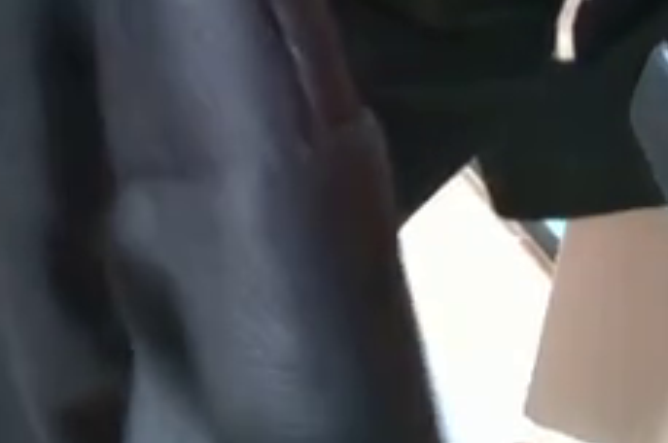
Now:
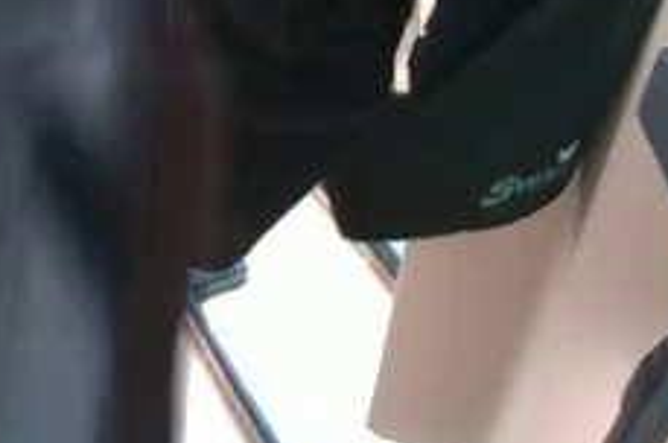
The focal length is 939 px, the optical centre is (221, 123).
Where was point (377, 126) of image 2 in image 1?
[537, 97]
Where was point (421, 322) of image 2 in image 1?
[582, 306]
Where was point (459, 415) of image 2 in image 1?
[626, 405]
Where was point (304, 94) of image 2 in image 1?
[457, 65]
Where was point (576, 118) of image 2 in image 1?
out of view
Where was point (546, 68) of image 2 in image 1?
out of view
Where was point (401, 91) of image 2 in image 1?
[564, 58]
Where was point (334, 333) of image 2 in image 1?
[485, 315]
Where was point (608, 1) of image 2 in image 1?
out of view
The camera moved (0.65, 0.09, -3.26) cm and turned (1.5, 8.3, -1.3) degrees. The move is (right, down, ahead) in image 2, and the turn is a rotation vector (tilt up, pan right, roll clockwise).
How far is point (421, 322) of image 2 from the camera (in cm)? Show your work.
Match in image 1: (582, 306)
Lens distortion: small
With the camera's turn undone = (582, 306) rotated by (-1.5, -8.3, 1.3) degrees = (430, 330)
Disparity in x = 430 - 421 = 9 px, too small to triangulate
Depth: about 101.2 cm
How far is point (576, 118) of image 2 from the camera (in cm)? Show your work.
Match in image 1: out of view, so can't triangulate
Depth: about 71.9 cm
